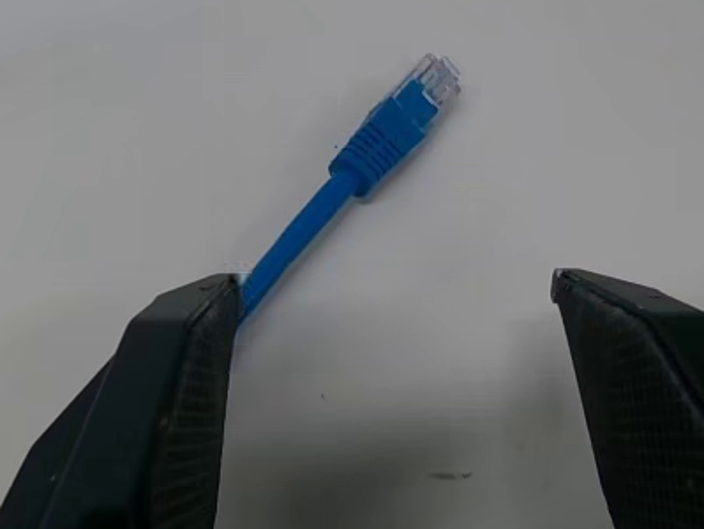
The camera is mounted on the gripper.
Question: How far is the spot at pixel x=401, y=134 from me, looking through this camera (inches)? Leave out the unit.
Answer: 5.4

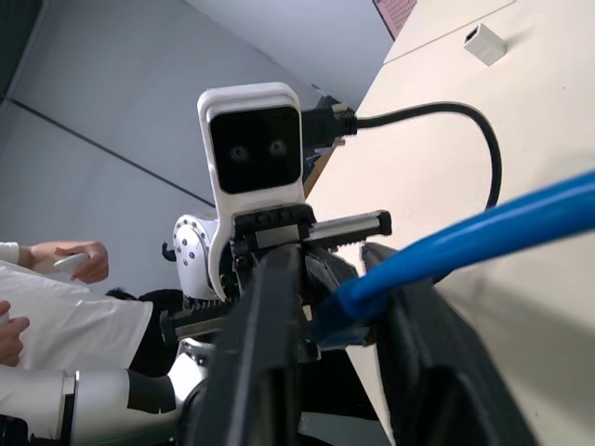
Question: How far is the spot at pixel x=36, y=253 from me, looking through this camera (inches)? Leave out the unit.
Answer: 35.4

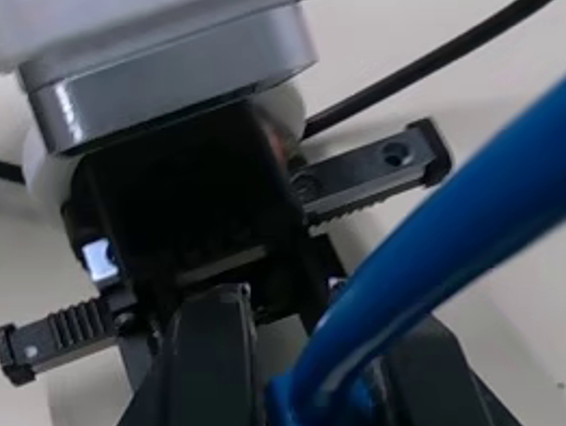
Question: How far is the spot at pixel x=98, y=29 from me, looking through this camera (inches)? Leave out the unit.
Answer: 5.2

